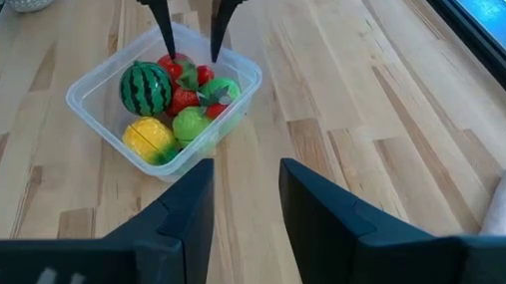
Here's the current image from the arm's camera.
[request] How much is the width of the dark-striped watermelon near (145, 89)?
[reply] roughly 57 mm
[request] What distance separates the dark-striped watermelon near (145, 89) from the tupperware near (247, 71)?
[reply] roughly 117 mm
[request] So how far away from us is the dark-striped watermelon near (145, 89) in this picture?
[reply] roughly 368 mm
[request] Report the depth value at the tupperware near (247, 71).
[reply] roughly 380 mm
